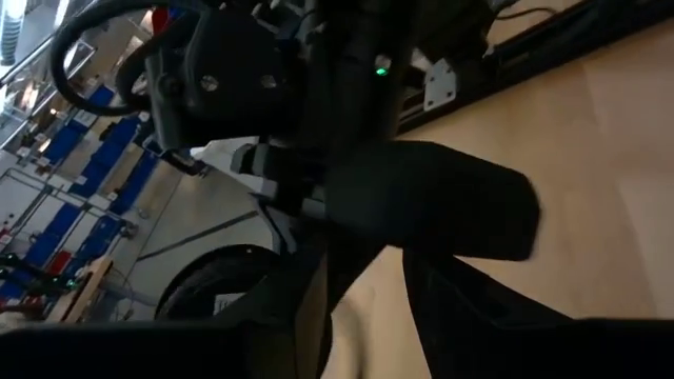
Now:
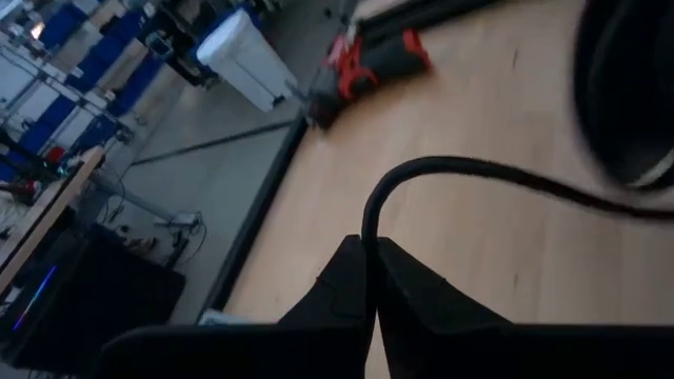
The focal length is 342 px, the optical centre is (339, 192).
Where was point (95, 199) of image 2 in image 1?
[104, 305]
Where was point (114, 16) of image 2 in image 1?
[111, 123]
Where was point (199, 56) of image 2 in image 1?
[192, 152]
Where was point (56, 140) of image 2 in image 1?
[62, 246]
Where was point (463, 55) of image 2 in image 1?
hidden
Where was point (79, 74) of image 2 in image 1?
[82, 181]
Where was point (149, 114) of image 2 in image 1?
[150, 207]
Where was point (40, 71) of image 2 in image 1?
[46, 184]
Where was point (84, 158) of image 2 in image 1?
[93, 268]
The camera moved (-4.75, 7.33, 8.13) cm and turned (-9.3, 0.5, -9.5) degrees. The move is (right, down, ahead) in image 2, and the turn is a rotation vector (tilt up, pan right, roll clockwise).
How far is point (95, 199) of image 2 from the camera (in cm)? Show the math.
Match in image 1: (104, 305)
Lens distortion: small
With the camera's turn undone = (104, 305) rotated by (9.3, -0.5, 9.5) degrees = (96, 208)
Shift in y = 208 - 199 = 9 px, too small to triangulate
Depth ~ 234.4 cm
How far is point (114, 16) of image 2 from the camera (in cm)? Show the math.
Match in image 1: (111, 123)
Lens distortion: small
With the camera's turn undone = (111, 123) rotated by (9.3, -0.5, 9.5) degrees = (114, 22)
Shift in y = 22 - 16 = 6 px, too small to triangulate
Depth ~ 466.9 cm
